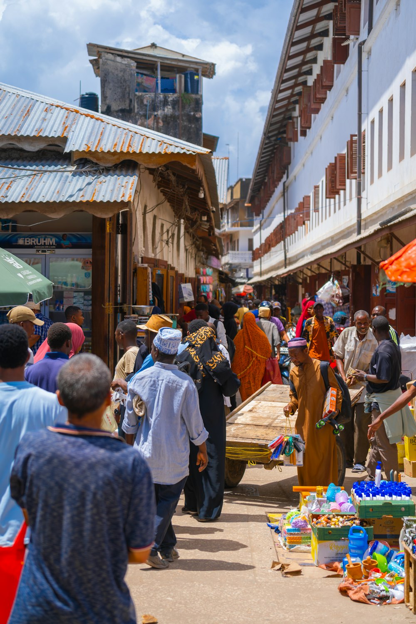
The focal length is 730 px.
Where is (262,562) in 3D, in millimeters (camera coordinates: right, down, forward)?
(419, 1932, 5621)

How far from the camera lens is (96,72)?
981 inches

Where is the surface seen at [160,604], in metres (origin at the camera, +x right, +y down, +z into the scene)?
(-0.31, 1.89, 4.71)

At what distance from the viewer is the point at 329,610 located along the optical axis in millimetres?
4660

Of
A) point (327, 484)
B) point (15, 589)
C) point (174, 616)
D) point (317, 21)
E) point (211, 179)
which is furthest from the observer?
point (317, 21)

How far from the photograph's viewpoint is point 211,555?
5715 millimetres

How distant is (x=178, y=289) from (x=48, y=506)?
14.3 metres

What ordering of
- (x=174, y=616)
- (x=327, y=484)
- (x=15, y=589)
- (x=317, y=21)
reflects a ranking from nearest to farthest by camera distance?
(x=15, y=589), (x=174, y=616), (x=327, y=484), (x=317, y=21)

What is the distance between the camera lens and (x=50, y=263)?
10.2 m

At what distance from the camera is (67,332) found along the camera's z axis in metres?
4.91

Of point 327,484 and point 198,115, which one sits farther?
point 198,115

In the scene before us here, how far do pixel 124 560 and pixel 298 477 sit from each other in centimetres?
515

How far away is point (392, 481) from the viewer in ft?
20.1

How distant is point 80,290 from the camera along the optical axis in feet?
33.1

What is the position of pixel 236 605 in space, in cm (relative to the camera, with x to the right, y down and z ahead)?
(18, 190, 472)

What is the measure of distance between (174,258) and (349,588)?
12.6 metres

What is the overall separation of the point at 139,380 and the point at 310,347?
5.89 metres

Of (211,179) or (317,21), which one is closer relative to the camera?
(211,179)

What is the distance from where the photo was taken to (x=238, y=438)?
7340 millimetres

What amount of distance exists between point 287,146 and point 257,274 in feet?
76.9

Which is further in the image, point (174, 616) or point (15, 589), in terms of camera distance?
point (174, 616)

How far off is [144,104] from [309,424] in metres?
18.9

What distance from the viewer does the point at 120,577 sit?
247cm
